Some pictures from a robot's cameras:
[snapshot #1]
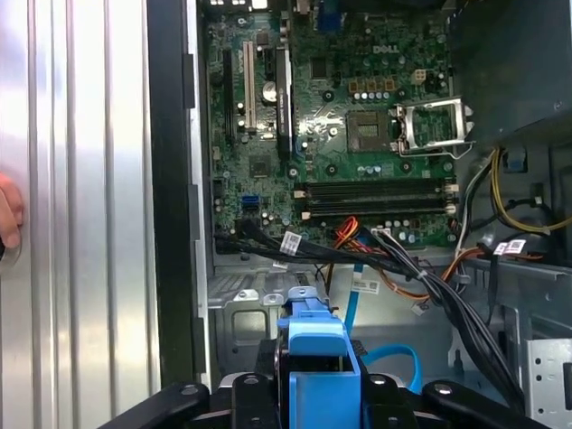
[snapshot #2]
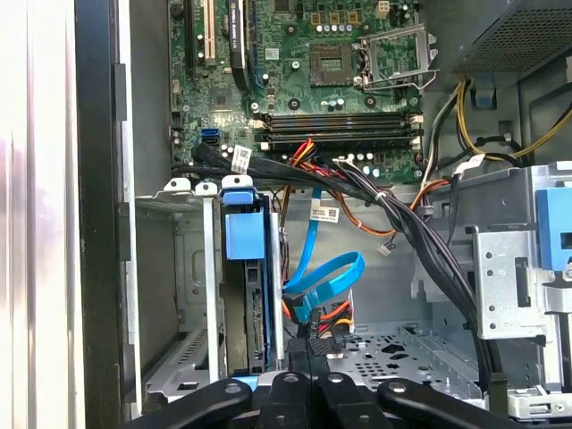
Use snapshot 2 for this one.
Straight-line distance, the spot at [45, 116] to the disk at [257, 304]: 31.9 centimeters.
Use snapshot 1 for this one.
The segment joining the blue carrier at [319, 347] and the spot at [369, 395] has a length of 2.2 centimeters.
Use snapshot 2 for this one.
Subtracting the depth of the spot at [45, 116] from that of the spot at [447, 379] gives -12.5 centimeters.
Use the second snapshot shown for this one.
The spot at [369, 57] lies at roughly 34.1 centimeters from the camera.
